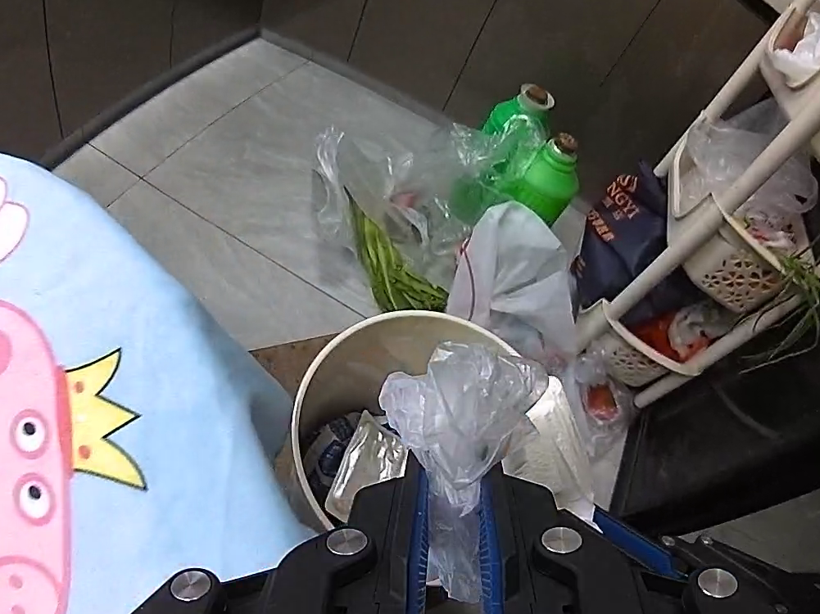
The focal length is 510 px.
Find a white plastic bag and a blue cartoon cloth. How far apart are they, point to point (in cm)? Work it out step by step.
White plastic bag: at (513, 268), depth ≈ 84.6 cm
Blue cartoon cloth: at (48, 424), depth ≈ 16.0 cm
Difference in the image plane ≈ 30.6 cm
Depth difference = 84.6 − 16.0 = 68.6 cm
Distance = √(difference in the image plane² + depth difference²) = √(30.6² + 68.6²) = 75.1 cm
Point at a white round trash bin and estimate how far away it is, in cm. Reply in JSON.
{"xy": [335, 368], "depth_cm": 36.0}
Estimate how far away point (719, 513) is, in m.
0.686
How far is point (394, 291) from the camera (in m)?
0.923
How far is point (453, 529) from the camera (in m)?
0.109
